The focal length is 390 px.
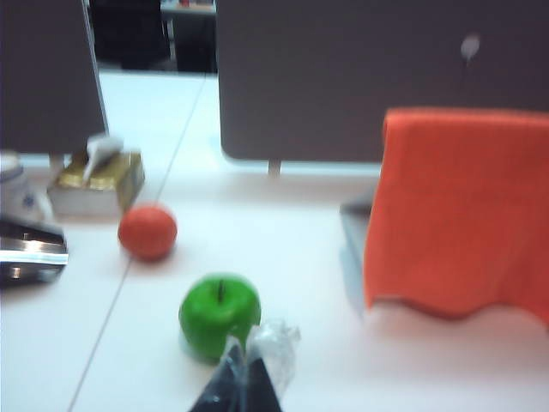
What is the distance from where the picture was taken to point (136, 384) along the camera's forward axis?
36.9 centimetres

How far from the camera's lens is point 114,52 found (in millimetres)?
2937

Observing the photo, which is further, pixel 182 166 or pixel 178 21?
pixel 178 21

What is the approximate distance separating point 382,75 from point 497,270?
1.229 feet

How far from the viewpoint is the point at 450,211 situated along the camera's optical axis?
1.339 ft

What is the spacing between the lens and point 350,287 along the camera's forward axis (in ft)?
1.625

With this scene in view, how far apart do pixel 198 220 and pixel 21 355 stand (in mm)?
283

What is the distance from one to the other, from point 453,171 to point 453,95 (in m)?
0.364

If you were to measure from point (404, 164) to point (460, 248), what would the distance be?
0.122 meters

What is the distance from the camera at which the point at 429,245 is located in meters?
0.429

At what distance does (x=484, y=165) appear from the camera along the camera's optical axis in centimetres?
38.5

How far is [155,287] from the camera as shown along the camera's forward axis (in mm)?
477

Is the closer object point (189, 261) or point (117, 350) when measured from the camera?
point (117, 350)

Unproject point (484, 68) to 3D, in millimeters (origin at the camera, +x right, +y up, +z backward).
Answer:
(343, 235, -665)

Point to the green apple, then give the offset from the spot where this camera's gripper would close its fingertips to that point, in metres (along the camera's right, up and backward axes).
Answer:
[219,315], offset (-0.048, -0.061, -0.261)

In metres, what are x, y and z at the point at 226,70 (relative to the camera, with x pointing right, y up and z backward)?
(-0.092, 0.224, -0.642)

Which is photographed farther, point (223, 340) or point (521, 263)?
point (521, 263)

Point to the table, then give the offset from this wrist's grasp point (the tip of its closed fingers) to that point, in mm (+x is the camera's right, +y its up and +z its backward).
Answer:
(344,378), offset (71, -131, -290)

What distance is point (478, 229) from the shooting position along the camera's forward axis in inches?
16.42
